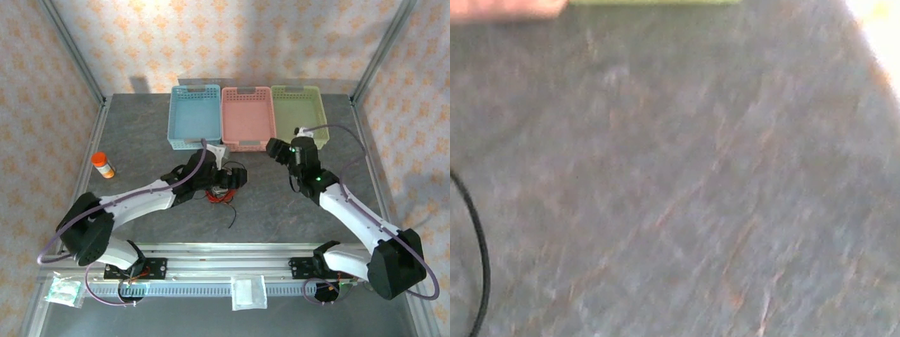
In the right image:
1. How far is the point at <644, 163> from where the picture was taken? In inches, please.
12.3 in.
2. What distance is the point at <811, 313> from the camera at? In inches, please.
14.0 in.
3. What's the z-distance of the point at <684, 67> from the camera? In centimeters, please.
37.7 cm.
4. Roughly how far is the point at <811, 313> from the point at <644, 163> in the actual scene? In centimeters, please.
16.2 cm.
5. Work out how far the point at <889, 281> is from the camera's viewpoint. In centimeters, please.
43.4 cm.
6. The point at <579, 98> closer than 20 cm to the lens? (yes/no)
No.
